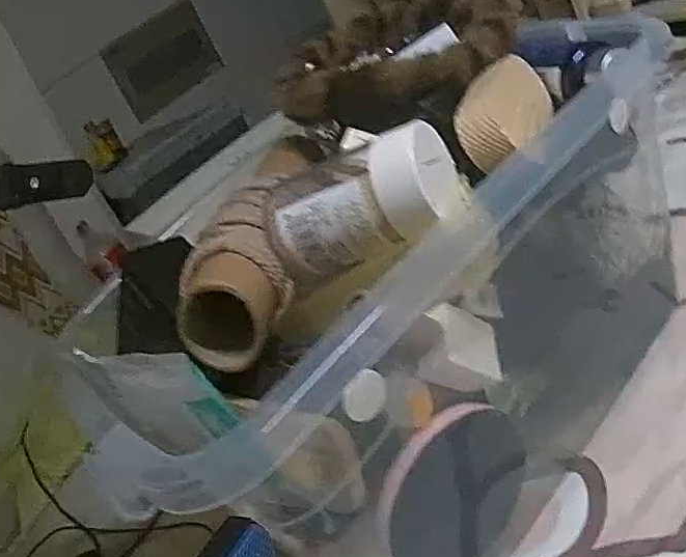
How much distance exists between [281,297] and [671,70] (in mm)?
601

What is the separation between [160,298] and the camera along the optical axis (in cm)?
33.5

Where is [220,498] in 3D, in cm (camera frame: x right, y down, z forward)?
(-4.4, 7.1, 20.5)

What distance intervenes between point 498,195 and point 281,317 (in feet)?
0.386

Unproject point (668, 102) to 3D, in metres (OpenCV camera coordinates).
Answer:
(0.345, -0.204, 0.625)

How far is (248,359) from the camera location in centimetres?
28.2

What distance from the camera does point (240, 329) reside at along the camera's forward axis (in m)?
0.285

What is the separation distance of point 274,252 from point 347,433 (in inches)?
3.66

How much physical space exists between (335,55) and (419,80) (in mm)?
101

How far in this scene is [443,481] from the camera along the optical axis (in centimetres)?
28.6

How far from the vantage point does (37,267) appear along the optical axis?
1.354m

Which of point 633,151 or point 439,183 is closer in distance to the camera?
point 439,183

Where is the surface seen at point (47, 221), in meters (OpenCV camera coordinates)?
(-0.694, -0.143, 1.375)

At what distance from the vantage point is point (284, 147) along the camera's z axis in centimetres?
40.7

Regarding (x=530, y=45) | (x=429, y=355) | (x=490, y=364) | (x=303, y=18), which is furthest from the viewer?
(x=303, y=18)

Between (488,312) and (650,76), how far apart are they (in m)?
0.164

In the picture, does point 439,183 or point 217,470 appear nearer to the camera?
point 217,470

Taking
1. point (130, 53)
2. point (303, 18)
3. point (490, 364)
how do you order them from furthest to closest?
point (303, 18) > point (130, 53) > point (490, 364)

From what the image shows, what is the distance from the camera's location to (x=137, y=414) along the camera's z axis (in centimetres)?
29.1

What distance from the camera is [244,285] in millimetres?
273

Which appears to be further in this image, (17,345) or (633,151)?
(17,345)

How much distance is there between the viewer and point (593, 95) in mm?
293

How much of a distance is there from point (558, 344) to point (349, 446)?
140 mm
